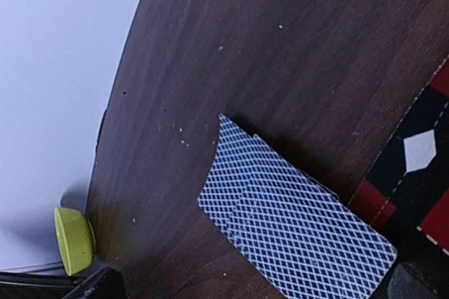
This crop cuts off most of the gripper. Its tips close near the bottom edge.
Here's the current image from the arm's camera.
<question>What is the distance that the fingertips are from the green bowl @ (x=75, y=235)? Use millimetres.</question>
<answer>436 mm</answer>
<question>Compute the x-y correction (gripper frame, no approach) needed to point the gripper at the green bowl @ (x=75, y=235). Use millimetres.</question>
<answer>left by 259 mm, down by 247 mm</answer>
